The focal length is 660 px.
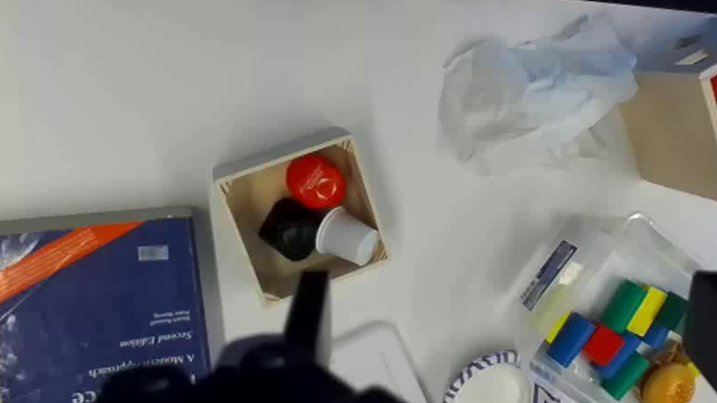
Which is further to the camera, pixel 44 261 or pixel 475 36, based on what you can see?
pixel 475 36

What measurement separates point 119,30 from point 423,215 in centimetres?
34.4

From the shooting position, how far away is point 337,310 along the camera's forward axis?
700 mm

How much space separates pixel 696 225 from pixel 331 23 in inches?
19.67

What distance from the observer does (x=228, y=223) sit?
0.654 meters

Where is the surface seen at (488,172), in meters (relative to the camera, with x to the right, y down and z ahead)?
(0.136, -0.030, 0.688)

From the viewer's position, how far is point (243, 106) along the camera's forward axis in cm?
63.8

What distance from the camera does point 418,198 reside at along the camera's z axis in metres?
0.696

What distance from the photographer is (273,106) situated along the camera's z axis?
0.645 m

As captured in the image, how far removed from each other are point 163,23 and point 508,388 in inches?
21.08

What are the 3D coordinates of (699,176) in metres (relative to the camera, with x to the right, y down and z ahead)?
(0.344, -0.025, 0.654)

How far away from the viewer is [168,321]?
612 millimetres

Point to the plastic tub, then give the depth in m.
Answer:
(612, 259), 0.765 m

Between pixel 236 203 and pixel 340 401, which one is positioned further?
pixel 236 203

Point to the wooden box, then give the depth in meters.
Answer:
[674, 126], 0.652 meters

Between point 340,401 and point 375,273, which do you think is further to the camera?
point 375,273

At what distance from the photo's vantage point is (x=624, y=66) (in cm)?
67.4

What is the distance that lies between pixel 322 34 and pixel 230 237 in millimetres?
218

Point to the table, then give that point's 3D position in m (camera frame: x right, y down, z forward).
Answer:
(73, 103), at (-0.256, -0.088, 0.605)

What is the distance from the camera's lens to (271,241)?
2.070ft
